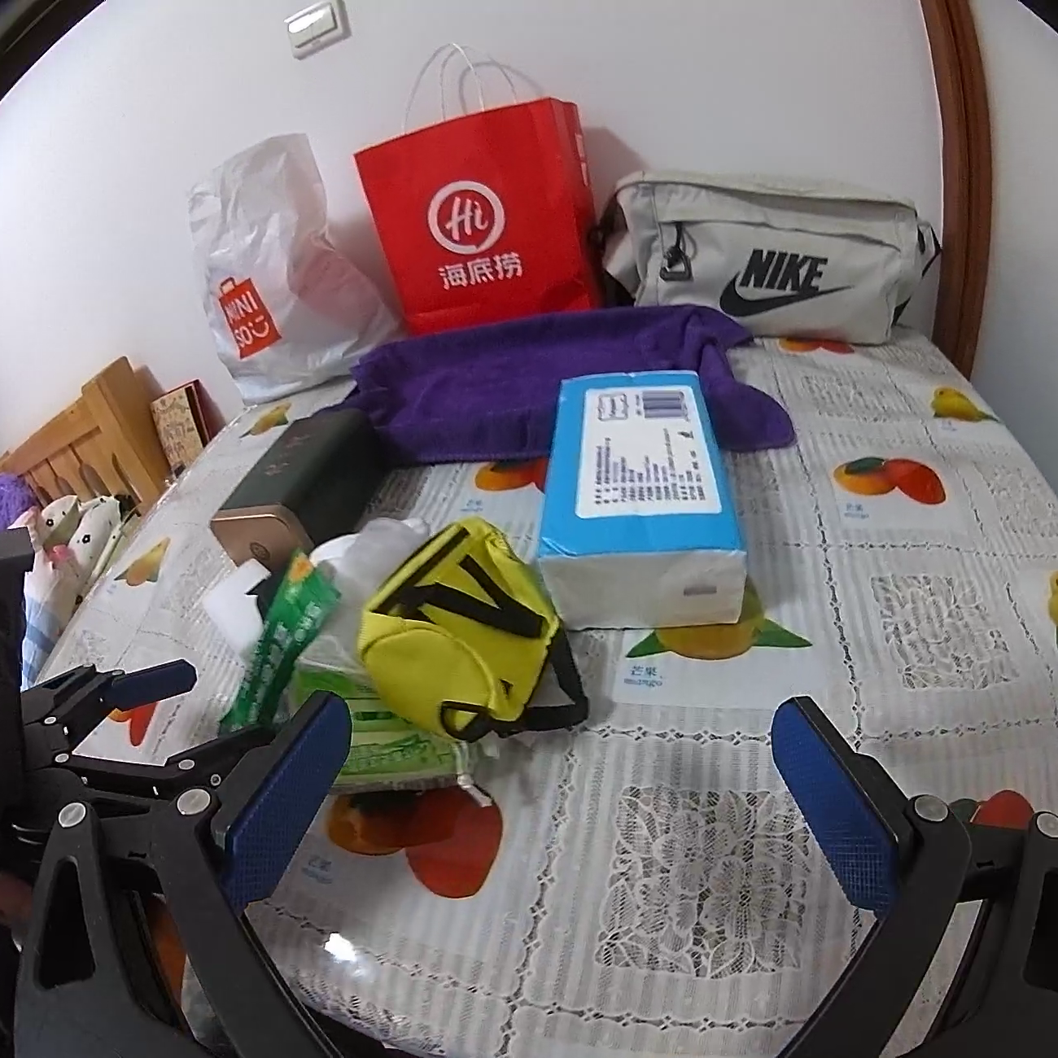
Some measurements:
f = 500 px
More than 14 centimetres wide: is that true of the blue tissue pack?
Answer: nope
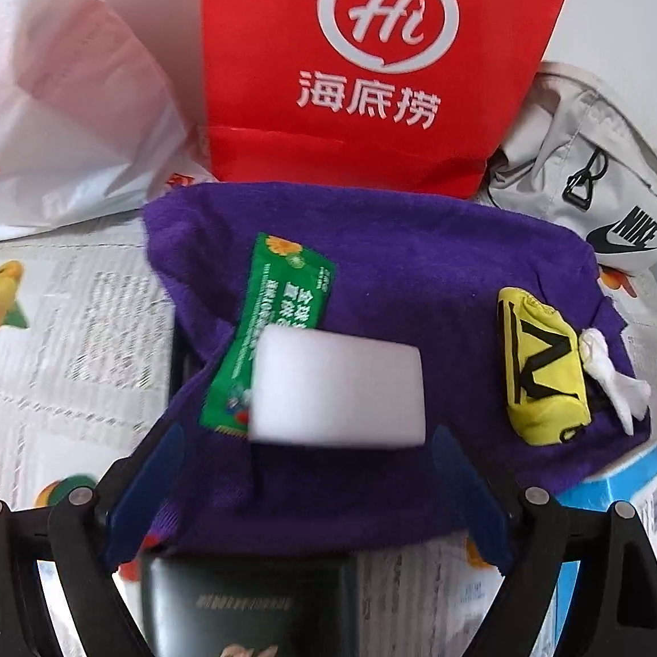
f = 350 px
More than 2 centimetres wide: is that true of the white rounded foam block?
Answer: yep
